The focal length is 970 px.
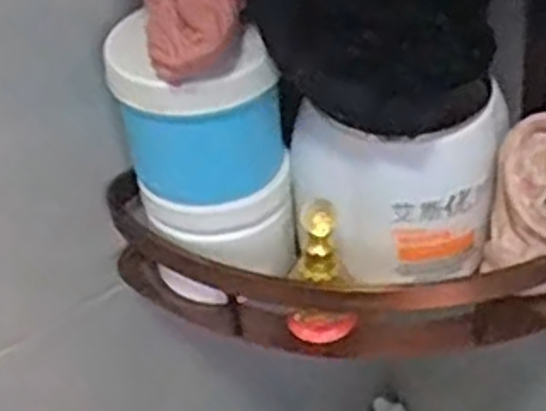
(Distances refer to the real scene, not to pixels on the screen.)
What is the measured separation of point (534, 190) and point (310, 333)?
0.141 m

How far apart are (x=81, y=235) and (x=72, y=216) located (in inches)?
0.58

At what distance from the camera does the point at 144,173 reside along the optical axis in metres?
0.519

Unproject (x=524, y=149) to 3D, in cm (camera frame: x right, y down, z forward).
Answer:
(12.6, -2.8, 47.9)

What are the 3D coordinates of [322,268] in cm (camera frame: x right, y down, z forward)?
(2.6, 3.2, 50.0)

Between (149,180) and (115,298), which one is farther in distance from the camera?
(115,298)

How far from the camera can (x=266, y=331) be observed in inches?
20.60

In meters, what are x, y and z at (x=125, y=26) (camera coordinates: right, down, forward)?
(-0.072, -0.087, 0.478)

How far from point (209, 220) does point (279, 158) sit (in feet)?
0.165

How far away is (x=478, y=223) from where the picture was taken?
51.6 centimetres

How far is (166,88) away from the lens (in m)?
0.456

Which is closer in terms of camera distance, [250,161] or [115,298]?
[250,161]

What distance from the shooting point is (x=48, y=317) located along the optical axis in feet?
1.965

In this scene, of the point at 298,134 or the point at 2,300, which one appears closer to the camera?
the point at 298,134

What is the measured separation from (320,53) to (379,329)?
15.2 cm

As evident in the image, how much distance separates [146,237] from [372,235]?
0.426 feet

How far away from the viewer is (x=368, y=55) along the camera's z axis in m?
0.473

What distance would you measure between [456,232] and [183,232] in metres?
0.145

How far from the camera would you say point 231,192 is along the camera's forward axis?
1.720ft

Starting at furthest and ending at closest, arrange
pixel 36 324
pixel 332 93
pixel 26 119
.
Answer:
pixel 36 324
pixel 26 119
pixel 332 93

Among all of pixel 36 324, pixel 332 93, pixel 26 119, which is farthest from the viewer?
pixel 36 324

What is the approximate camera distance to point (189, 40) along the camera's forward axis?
0.425 metres

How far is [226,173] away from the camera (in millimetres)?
521
